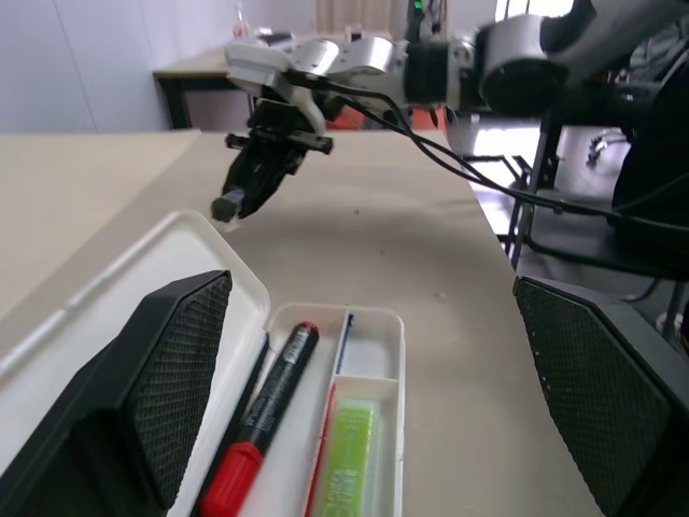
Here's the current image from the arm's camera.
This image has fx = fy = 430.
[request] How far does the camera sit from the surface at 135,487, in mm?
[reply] 63
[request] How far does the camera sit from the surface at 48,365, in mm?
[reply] 163
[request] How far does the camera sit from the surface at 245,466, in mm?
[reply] 191
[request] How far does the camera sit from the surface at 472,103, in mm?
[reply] 360
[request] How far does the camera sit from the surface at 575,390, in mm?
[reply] 77
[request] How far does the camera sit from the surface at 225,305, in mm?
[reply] 101
